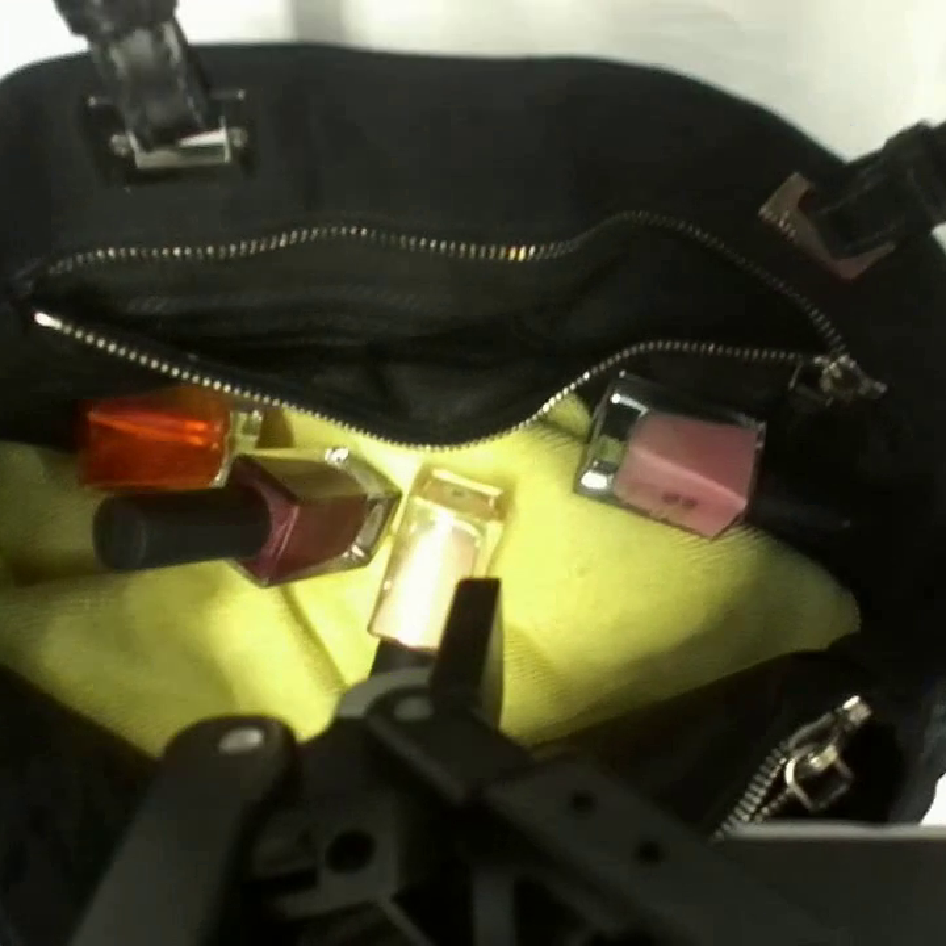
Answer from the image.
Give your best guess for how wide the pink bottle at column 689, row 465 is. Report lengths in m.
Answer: 0.04 metres wide.
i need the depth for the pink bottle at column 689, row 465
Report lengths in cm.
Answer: Approximately 25 centimetres.
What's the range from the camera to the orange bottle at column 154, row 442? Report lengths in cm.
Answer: Around 25 centimetres.
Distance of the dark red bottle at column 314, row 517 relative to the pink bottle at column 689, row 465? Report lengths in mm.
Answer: It comes to 96 millimetres.
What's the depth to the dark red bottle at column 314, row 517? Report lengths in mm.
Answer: I'd say 243 millimetres.
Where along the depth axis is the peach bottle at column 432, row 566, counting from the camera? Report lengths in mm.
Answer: Its depth is about 255 millimetres.
